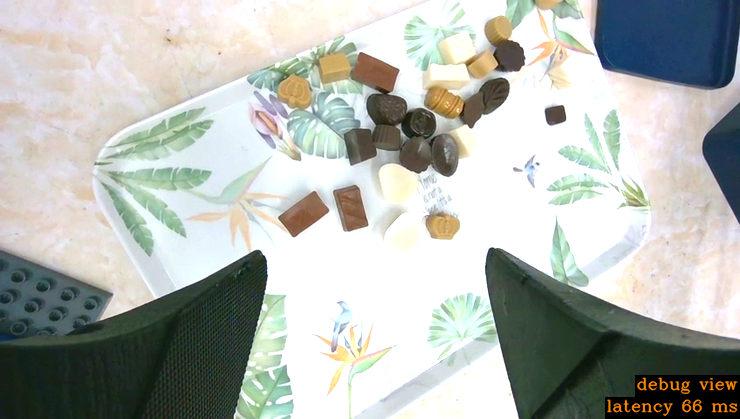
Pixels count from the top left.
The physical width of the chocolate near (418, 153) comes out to 26 millimetres.
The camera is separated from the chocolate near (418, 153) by 310 millimetres.
